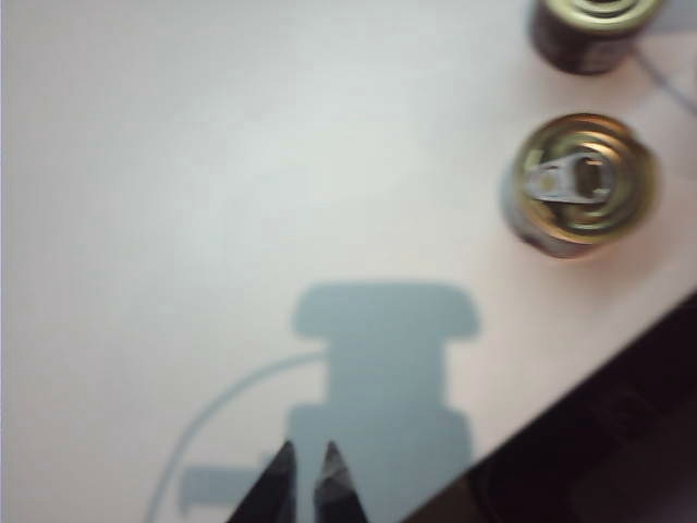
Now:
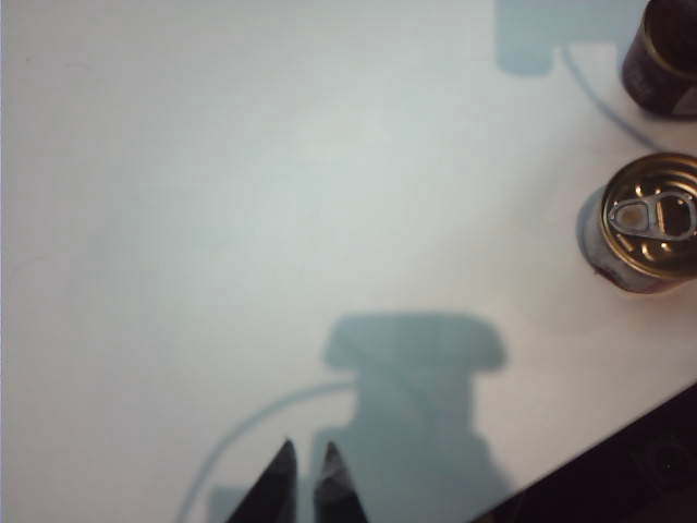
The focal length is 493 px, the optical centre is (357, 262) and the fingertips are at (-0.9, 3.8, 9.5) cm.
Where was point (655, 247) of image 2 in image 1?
[571, 212]
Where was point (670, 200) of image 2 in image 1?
[581, 161]
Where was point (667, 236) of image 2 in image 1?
[580, 199]
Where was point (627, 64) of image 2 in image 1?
[532, 23]
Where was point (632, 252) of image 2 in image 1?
[549, 218]
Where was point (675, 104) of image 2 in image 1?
[584, 60]
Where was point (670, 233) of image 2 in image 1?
[583, 196]
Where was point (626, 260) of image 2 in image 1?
[545, 227]
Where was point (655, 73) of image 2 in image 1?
[558, 29]
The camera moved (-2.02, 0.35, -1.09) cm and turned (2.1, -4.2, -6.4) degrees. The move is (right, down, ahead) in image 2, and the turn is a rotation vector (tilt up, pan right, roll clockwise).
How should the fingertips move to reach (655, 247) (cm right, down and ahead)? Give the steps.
In image 1: (571, 212)
Lens distortion: small
With the camera's turn undone = (571, 212) rotated by (-2.1, 4.2, 6.4) degrees = (618, 256)
Shift in x = 618 - 655 = -37 px
Pixels from centre = 618 - 357 = 261 px
Depth = (focal length * move right - pixels from centre * move ahead) / shift = (493 * (-2.02) - 261 * (-1.09)) / (-37) = (-995.86 - (-284.49)) / (-37) = -711.37 / (-37) = 19.2 cm
Right of the camera = (x - centre x) * depth / focal length = (655 - 357) * 19.2 / 493 = 11.6 cm
Down from the camera = (y - centre y) * depth / focal length = (247 - 262) * 19.2 / 493 = -0.6 cm
From the fingertips = (right, down, depth) - fingertips = (11.6, -0.6, 19.2) - (-0.9, 3.8, 9.5) = (12.5, -4.4, 9.7) cm
Between the fingers? no
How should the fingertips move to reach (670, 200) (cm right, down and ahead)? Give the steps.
In image 1: (581, 161)
Lens distortion: small
With the camera's turn undone = (581, 161) rotated by (-2.1, 4.2, 6.4) degrees = (634, 205)
Shift in x = 634 - 670 = -36 px
Pixels from centre = 634 - 357 = 277 px
Depth = (focal length * move right - pixels from centre * move ahead) / shift = (493 * (-2.02) - 277 * (-1.09)) / (-36) = (-995.86 - (-301.93)) / (-36) = -693.93 / (-36) = 19.3 cm
Right of the camera ~ 12.1 cm
Down from the camera ~ -2.4 cm
From the fingertips = (right, down, depth) - fingertips = (12.1, -2.4, 19.3) - (-0.9, 3.8, 9.5) = (13.0, -6.2, 9.8) cm
Between the fingers? no
